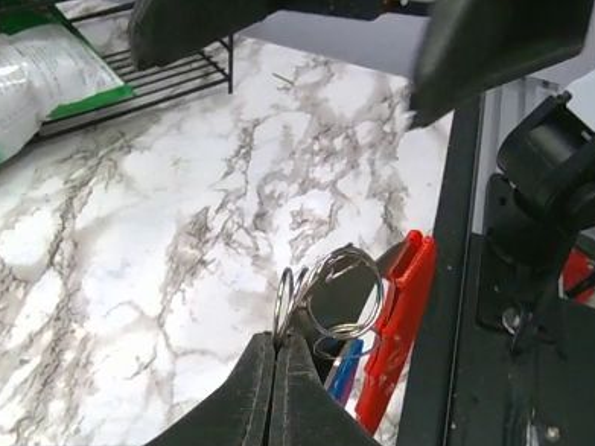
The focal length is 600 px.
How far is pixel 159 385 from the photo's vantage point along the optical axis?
424 mm

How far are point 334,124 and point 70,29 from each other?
0.277 metres

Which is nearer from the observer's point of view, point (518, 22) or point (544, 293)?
point (518, 22)

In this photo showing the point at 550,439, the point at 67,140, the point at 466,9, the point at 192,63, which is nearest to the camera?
the point at 466,9

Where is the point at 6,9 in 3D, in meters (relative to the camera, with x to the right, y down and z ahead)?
(-0.230, -0.168, 0.486)

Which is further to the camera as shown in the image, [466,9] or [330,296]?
[330,296]

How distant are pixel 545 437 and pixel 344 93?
435 mm

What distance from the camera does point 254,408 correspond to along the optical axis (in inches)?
3.67

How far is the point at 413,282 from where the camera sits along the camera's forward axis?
19.8cm

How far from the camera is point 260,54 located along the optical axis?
74.3cm

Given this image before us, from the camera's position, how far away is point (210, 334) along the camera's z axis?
459 mm

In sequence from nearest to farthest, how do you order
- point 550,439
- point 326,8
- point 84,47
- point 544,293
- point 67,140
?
1. point 326,8
2. point 550,439
3. point 544,293
4. point 84,47
5. point 67,140

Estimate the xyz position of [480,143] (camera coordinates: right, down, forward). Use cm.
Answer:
(20.4, -8.8, 67.2)

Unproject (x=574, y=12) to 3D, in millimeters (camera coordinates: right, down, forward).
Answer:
(78, -59, 171)

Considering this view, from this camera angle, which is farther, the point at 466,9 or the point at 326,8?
the point at 326,8

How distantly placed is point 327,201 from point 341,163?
5.9cm

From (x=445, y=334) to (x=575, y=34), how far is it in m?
0.350

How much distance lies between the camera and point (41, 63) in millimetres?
512

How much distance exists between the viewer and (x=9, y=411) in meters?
0.398

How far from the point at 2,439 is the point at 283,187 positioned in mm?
323

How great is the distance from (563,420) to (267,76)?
0.483 meters

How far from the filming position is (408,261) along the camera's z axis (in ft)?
0.651

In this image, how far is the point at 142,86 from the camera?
2.135ft
